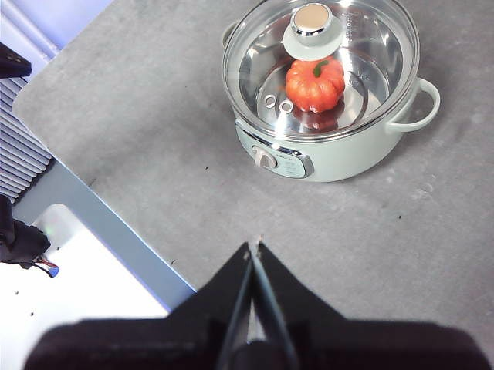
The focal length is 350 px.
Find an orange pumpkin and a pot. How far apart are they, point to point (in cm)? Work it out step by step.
Orange pumpkin: pixel (315, 82), depth ≈ 46.0 cm
Pot: pixel (340, 157), depth ≈ 42.3 cm
Difference across the image ≈ 10.5 cm
Depth difference = 46.0 - 42.3 = 3.7 cm
Distance = sqrt(difference across the image^2 + depth difference^2) = sqrt(10.5^2 + 3.7^2) = 11.1 cm
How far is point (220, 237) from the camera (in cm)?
51.8
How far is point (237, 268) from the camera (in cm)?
10.5
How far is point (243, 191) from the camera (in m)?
0.54
